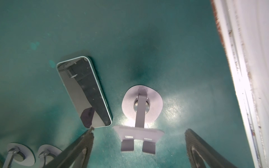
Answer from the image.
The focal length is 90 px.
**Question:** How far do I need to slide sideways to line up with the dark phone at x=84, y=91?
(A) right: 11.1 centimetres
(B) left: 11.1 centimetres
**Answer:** (B)

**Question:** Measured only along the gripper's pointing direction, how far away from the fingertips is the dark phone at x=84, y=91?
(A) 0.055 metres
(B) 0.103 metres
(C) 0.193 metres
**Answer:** (B)

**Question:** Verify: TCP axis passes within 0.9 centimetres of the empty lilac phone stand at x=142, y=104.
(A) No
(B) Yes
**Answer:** (A)

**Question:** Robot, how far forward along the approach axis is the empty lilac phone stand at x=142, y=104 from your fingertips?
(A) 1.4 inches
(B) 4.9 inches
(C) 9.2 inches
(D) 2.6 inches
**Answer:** (D)

